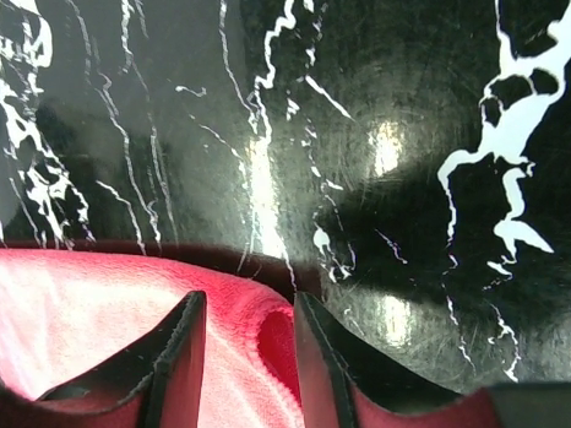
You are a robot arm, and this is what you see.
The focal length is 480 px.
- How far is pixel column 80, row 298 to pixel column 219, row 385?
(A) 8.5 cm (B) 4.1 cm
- A
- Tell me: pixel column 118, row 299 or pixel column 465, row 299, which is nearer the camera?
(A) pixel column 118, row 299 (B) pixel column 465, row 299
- B
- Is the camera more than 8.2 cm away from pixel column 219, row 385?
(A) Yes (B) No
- A
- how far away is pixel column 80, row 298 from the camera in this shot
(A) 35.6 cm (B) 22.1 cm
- B
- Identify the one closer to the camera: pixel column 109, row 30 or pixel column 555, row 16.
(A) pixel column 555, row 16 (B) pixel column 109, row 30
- A
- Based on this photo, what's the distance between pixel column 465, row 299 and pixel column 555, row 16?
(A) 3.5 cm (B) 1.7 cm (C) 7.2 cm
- C
